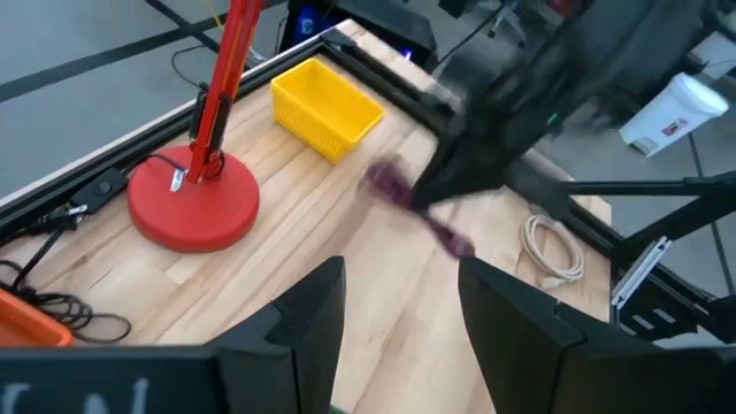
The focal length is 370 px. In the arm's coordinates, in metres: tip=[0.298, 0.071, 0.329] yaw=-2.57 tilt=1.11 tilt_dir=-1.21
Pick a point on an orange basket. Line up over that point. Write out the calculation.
Orange basket: pixel (29, 328)
Where the gripper would land: below the image
Error right in the image ~ -0.192 m
Error up in the image ~ 0.069 m
Image right, in the arm's axes = (cos(yaw), sin(yaw)) = (cos(-2.57), sin(-2.57)) = (-0.841, -0.541)
Image up, in the arm's axes = (-sin(yaw), cos(yaw)) = (0.541, -0.841)
Move = error right * image right + error up * image up = -0.192 * (-0.841, -0.541) + 0.069 * (0.541, -0.841) = (0.199, 0.046) m
Goal = tip + move = (0.298, 0.071) + (0.199, 0.046) = (0.497, 0.117) m
Length of the move = sqrt(0.199**2 + 0.046**2) = 0.204 m
Already lined up (within 0.02 m)? 0.204 >= 0.02, so no
